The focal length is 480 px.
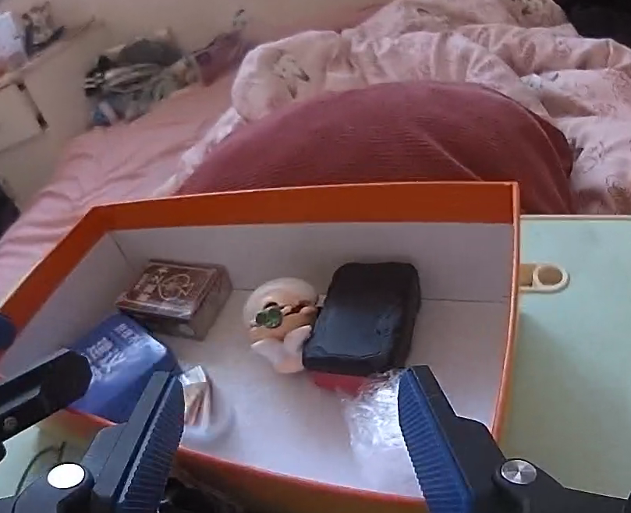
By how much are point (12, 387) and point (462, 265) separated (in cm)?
18.3

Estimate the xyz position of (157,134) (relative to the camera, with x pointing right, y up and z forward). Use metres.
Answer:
(-0.369, 0.288, 1.069)

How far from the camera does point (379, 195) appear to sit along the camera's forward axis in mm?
203

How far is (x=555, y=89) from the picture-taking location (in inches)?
18.50

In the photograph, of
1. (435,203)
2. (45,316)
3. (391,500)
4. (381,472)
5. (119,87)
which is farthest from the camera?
(119,87)

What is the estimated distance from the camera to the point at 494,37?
567 millimetres

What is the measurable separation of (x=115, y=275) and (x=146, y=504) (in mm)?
232

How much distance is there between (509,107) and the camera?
0.31 metres

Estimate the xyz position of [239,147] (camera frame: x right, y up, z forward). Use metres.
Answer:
(-0.060, 0.087, 0.378)

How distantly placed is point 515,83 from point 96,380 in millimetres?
481

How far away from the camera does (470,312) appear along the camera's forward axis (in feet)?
0.69

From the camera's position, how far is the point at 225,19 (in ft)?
4.05

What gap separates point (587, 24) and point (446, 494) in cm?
78.9

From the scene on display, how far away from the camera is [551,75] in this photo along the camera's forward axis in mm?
491

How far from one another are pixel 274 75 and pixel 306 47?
64 millimetres

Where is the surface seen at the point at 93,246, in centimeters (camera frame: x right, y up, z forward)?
(-13.4, 0.6, 27.3)

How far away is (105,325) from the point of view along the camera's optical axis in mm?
251

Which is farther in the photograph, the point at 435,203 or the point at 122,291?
the point at 122,291

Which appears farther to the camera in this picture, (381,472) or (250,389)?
(250,389)

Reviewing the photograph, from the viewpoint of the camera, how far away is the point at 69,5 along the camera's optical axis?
1250 millimetres

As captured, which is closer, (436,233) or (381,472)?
(381,472)

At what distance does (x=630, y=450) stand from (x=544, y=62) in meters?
0.51

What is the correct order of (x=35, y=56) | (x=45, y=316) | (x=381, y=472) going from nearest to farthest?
(x=381, y=472) → (x=45, y=316) → (x=35, y=56)
